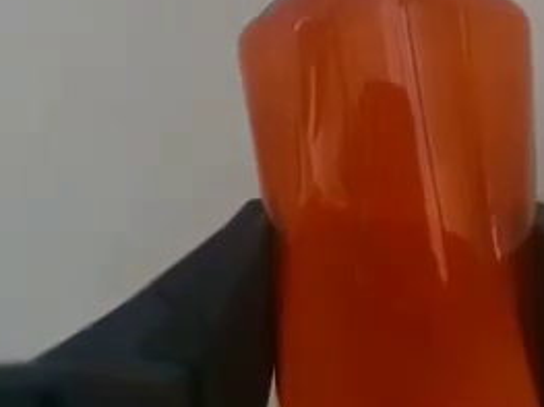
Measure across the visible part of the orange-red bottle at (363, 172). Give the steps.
Real size: about 3.7 cm
Edge pixels: (261, 179), (531, 163)
Size in the image = sqrt((531 - 261)^2 + (179 - 163)^2) = 270 px
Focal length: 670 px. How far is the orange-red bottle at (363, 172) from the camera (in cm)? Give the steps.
Distance from the camera = focal length * real size / size in the image = 670 * 3.7 / 270 = 9.2 cm
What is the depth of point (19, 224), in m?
0.174
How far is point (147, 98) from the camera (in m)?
0.187
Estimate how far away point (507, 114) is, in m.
0.088
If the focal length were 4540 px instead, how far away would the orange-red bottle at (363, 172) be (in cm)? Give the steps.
Distance from the camera = focal length * real size / size in the image = 4540 * 3.7 / 270 = 62.2 cm
